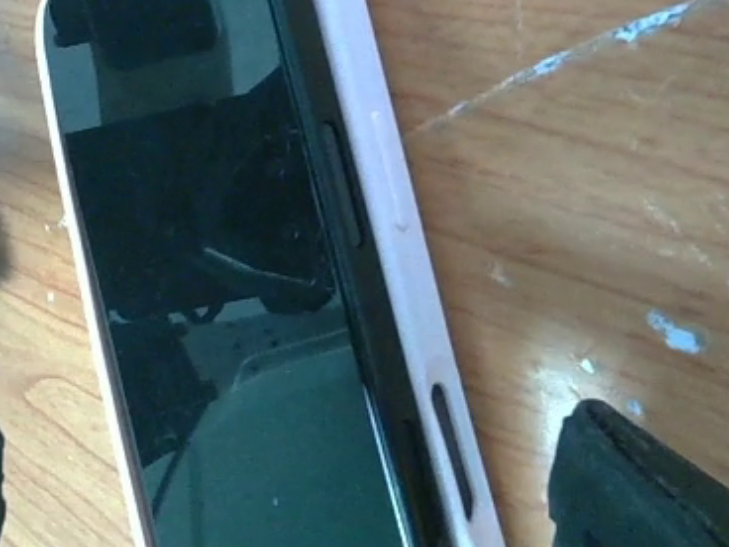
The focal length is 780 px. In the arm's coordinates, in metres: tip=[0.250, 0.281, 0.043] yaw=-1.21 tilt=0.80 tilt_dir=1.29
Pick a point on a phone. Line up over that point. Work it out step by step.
Phone: pixel (300, 460)
Going straight down, the gripper lands at: (340, 396)
Error right in the picture ≈ -0.009 m
Error up in the picture ≈ -0.012 m
Picture right, in the arm's axes = (cos(yaw), sin(yaw)) = (cos(-1.21), sin(-1.21)) = (0.353, -0.936)
Picture up, in the arm's axes = (-sin(yaw), cos(yaw)) = (0.936, 0.353)
Move = error right · picture right + error up · picture up = -0.009 · (0.353, -0.936) + (-0.012) · (0.936, 0.353) = (-0.014, 0.004) m
New position = tip + move = (0.250, 0.281) + (-0.014, 0.004) = (0.236, 0.285) m
Distance to move = √((-0.014)² + 0.004²) = 0.015 m
Already lined up (within 0.02 m)? 0.015 < 0.02, so yes
